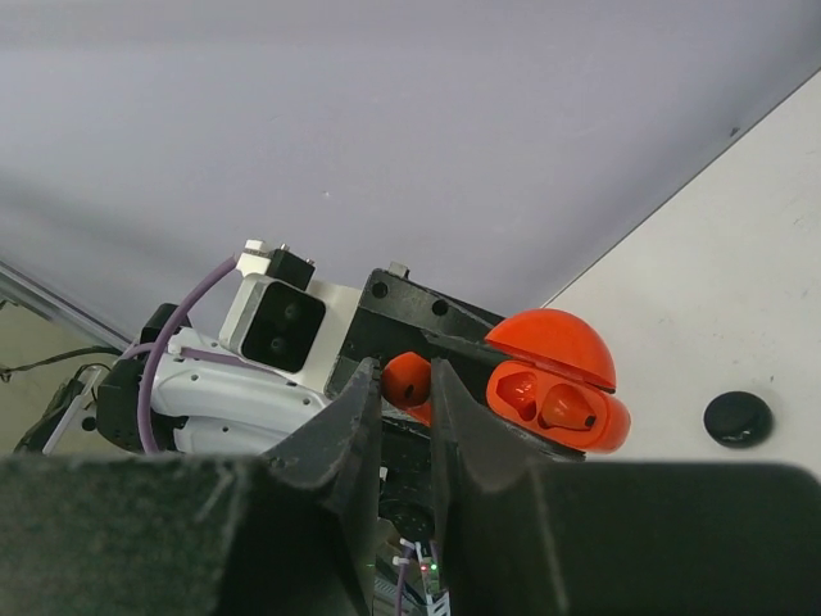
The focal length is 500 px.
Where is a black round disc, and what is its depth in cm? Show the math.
Position in the image: (736, 417)
Endpoints: (738, 392), (738, 447)
Size in the image = 447 − 392 = 55 px
Real size ≈ 4.5 cm
Distance from the camera = focal length × real size ÷ size in the image = 500 × 4.5 ÷ 55 = 40.9 cm
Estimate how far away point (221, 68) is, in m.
0.581
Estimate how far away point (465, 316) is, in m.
0.221
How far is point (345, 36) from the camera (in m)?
0.580
